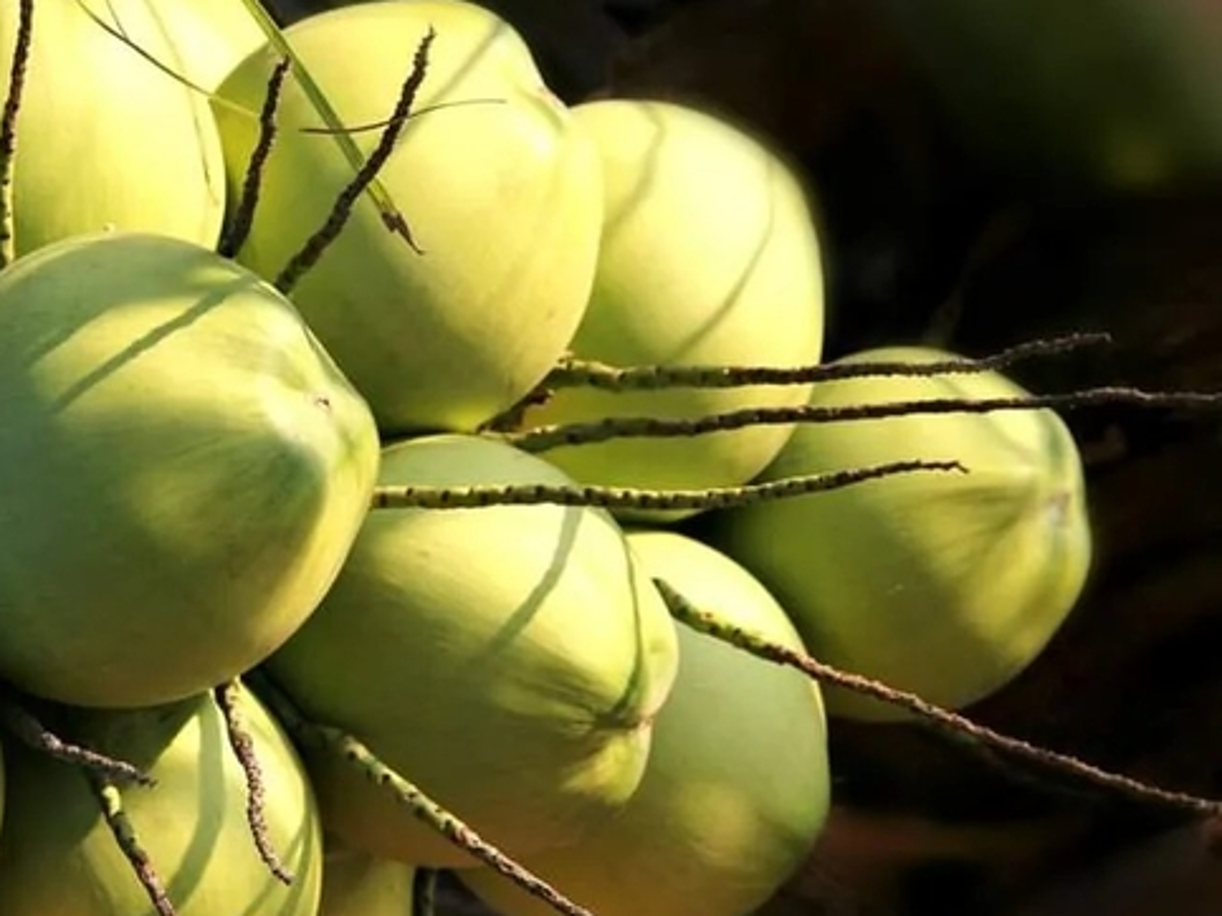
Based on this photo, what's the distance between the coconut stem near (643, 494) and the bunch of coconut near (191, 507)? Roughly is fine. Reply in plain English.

About 24 centimeters, straight-line.

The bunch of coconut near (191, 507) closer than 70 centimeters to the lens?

Nope

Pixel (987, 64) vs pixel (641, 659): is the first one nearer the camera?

Nope

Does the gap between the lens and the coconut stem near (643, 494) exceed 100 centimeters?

Yep

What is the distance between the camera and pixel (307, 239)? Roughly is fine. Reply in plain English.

Approximately 164 centimeters.

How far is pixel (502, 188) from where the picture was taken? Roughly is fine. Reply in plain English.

165 centimeters, roughly.

